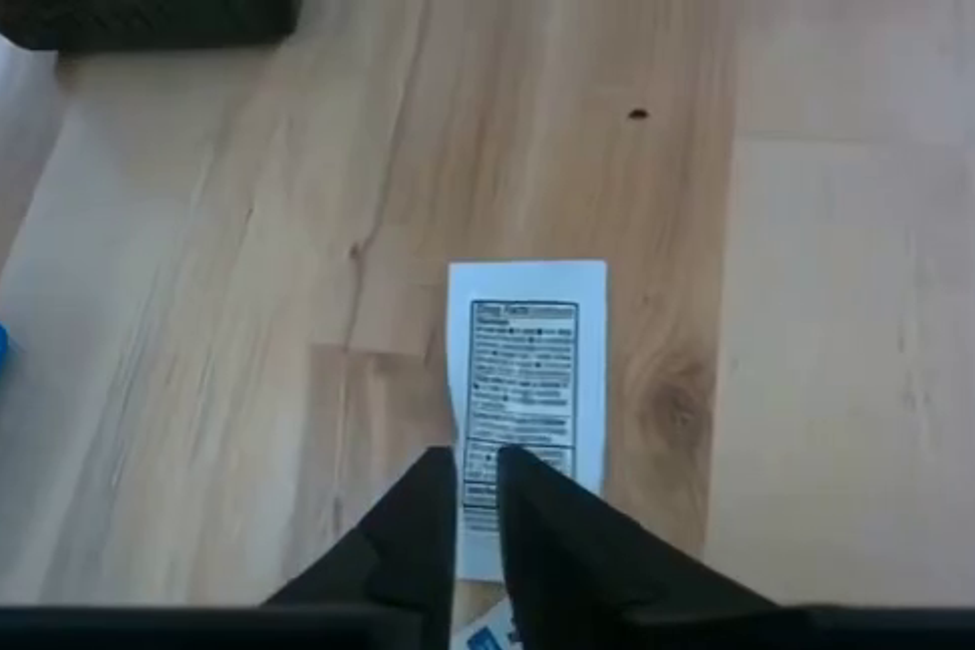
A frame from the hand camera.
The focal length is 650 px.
Q1. Relative position in the image: is the small white packet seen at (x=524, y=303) right or left of the black basket seen at (x=75, y=33)?
A1. right

Q2. Should the gripper move down or up in the image if it needs to close in on the black basket seen at (x=75, y=33)?
A2. up

Q3. Assuming the black basket seen at (x=75, y=33) stays put, should the small white packet be carried down or up in the picture to reach it?
A3. up

